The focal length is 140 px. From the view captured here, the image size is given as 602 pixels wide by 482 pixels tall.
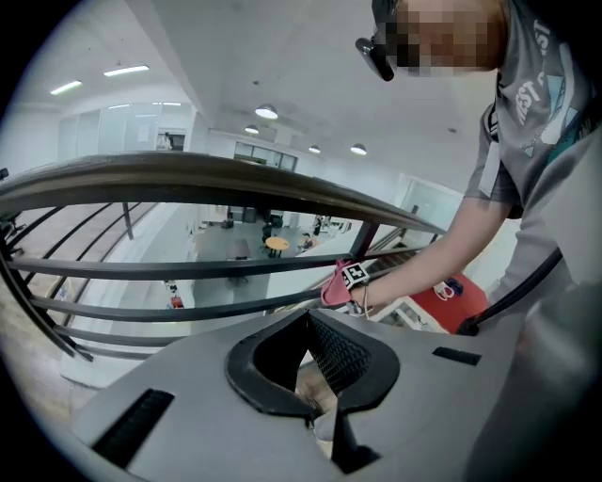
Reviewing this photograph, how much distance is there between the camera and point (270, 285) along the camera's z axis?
8.917ft

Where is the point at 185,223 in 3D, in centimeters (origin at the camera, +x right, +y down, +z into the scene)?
(-339.5, -46.9, 328.2)

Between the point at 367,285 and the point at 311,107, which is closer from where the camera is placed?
the point at 367,285

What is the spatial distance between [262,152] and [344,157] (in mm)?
4363

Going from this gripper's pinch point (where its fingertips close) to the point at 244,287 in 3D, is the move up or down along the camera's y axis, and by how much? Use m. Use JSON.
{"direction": "down", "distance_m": 1.524}

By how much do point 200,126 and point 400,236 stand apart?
7583mm

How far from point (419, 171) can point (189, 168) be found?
5710mm

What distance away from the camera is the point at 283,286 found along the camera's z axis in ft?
9.437

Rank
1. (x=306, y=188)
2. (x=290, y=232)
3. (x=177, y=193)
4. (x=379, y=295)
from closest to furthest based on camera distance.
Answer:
(x=177, y=193)
(x=306, y=188)
(x=379, y=295)
(x=290, y=232)

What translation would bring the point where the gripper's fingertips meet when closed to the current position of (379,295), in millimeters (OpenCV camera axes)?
(210, 111, 274)

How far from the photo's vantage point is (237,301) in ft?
12.581

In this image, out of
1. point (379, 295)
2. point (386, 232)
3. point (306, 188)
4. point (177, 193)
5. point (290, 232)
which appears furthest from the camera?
point (290, 232)

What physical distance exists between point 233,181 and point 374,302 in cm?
48.0

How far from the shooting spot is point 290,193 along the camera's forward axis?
0.264 metres

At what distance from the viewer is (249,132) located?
218.22 inches

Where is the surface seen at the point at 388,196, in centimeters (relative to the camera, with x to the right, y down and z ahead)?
(315.0, -168.4, 487.8)

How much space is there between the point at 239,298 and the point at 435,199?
7916 mm

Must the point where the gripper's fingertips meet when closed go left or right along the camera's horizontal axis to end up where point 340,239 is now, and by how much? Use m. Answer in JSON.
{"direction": "right", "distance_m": 0.706}

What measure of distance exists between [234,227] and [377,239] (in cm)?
723.6

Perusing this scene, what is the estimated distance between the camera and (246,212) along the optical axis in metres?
8.199

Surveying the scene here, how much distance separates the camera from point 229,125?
5023 millimetres

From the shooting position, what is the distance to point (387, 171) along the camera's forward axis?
15.816ft

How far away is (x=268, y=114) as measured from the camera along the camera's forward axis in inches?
101.67

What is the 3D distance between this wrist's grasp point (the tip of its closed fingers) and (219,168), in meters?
0.232

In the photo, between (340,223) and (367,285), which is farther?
(340,223)

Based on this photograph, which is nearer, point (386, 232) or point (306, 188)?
point (306, 188)

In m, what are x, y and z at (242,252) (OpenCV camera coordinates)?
(-2.226, 0.435, 4.663)
